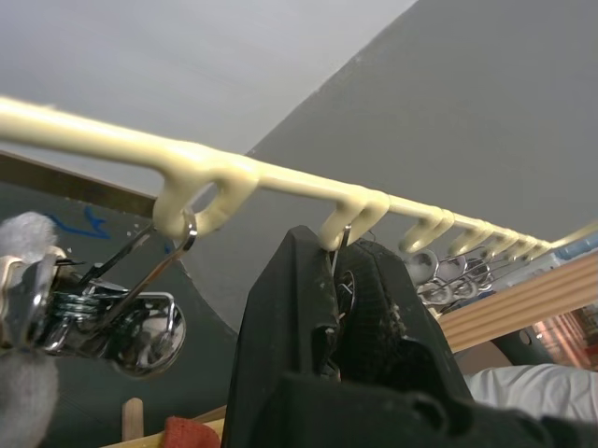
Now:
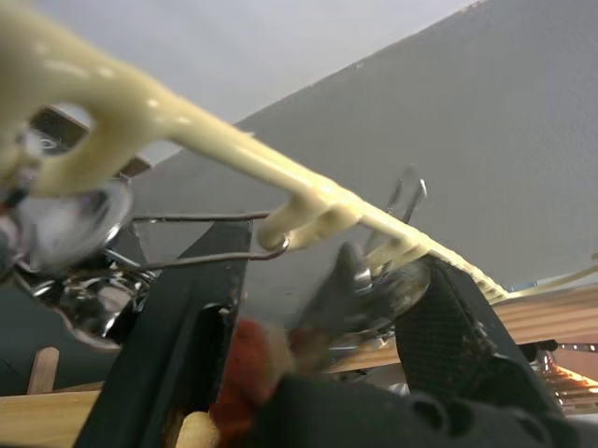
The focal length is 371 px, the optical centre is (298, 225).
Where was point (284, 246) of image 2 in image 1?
moved
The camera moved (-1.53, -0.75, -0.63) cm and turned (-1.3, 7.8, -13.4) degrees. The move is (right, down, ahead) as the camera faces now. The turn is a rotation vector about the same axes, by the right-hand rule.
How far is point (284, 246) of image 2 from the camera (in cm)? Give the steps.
Match in image 1: it moved, so can't triangulate
Depth ≈ 7.4 cm
